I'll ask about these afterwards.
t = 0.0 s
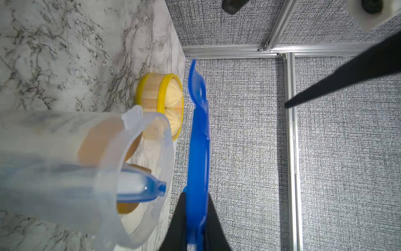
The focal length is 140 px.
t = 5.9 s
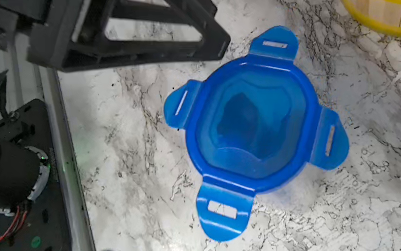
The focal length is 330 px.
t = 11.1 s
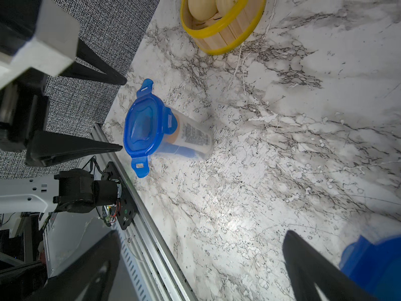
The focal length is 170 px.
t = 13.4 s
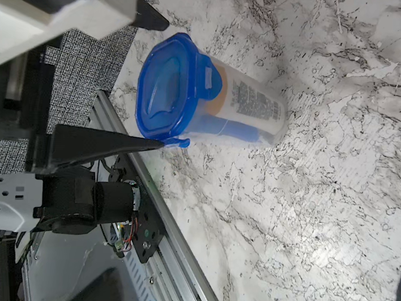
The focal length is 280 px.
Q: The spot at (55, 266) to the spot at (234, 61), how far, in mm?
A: 664 mm
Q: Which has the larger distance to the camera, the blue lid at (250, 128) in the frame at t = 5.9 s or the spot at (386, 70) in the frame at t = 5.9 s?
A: the spot at (386, 70) in the frame at t = 5.9 s
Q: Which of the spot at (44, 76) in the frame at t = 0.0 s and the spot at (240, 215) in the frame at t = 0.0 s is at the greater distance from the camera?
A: the spot at (240, 215) in the frame at t = 0.0 s
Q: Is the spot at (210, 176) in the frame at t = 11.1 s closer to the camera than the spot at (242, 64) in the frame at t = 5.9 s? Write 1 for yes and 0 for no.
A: 0
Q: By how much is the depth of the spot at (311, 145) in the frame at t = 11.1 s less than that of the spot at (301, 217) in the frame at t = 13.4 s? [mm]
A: 50 mm
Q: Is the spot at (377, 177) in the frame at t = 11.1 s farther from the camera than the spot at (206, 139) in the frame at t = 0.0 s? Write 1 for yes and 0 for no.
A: 1
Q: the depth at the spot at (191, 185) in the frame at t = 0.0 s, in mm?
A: 69 mm
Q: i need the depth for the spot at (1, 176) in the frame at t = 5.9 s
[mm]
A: 396 mm
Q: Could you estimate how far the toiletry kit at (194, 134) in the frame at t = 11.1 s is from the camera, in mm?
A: 278 mm
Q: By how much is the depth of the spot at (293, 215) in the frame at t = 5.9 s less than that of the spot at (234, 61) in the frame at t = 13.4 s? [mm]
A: 85 mm
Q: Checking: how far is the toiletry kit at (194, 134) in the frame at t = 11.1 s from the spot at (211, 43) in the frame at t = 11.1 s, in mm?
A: 184 mm
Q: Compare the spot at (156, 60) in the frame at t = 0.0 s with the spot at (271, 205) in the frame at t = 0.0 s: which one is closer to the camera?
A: the spot at (156, 60) in the frame at t = 0.0 s
